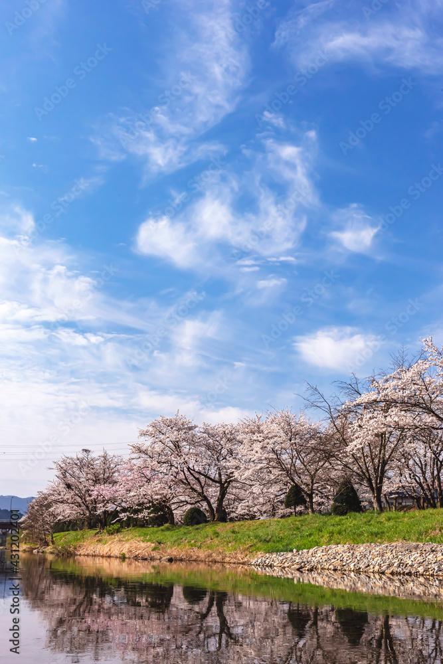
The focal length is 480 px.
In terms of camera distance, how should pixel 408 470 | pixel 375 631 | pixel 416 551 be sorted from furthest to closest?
pixel 408 470, pixel 416 551, pixel 375 631

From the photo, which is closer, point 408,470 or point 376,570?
point 376,570

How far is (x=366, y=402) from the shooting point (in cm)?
2502

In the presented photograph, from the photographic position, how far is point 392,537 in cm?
1892

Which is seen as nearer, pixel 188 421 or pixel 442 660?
pixel 442 660

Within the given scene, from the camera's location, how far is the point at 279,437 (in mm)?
33281

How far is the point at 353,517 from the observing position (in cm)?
2384

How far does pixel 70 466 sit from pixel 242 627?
50885 millimetres

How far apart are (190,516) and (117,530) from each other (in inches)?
425

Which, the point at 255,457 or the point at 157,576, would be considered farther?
the point at 255,457

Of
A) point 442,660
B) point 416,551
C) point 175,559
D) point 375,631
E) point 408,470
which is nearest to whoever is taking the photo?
point 442,660

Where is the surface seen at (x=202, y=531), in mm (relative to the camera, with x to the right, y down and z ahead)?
(-1244, 12889, 31188)

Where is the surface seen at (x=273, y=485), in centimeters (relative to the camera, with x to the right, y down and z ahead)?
(404, 1178, 3716)

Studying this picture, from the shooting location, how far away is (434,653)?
7.17 meters

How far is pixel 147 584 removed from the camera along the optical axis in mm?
16969

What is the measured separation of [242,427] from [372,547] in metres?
20.6

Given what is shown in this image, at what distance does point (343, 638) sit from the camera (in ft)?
27.0

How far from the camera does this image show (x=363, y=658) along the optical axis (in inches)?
279

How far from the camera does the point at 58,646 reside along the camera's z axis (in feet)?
26.3

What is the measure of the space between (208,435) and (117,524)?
590 inches

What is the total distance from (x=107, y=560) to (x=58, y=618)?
23919 mm

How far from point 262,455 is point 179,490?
10969mm

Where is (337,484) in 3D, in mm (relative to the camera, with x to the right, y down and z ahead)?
(8348, 10948, 34688)
